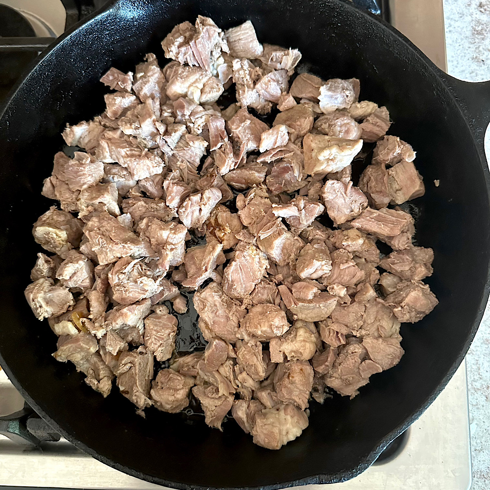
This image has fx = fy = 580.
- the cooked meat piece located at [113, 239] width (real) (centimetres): 2.7
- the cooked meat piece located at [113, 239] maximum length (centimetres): 4.5
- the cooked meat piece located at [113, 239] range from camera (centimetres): 35.3
